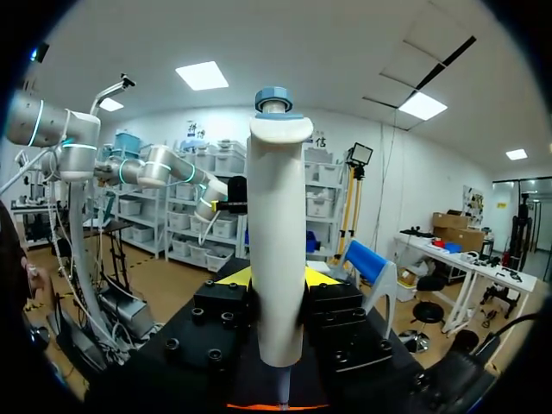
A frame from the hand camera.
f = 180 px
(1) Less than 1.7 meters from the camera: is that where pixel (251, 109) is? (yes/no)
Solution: no
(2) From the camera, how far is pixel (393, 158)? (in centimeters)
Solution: 260.6 centimeters
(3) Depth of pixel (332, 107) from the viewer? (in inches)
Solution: 98.7 inches
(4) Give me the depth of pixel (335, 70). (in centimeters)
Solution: 159.1 centimeters
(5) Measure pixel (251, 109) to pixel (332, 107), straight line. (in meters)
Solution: 1.313 meters
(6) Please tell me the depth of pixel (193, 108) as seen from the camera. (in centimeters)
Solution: 276.5 centimeters
